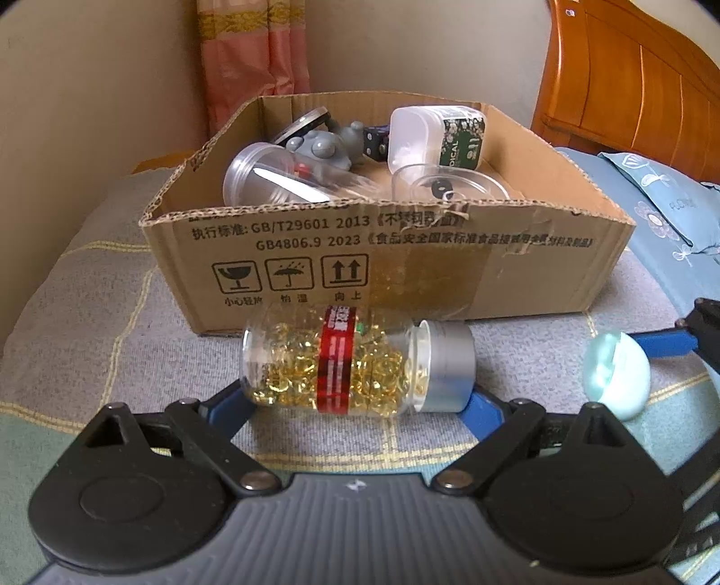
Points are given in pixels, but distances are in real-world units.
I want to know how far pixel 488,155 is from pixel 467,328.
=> 0.27 metres
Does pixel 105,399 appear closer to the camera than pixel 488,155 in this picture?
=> yes
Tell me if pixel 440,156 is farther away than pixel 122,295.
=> yes
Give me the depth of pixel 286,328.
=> 0.13 metres
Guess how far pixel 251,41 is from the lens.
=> 0.48 metres
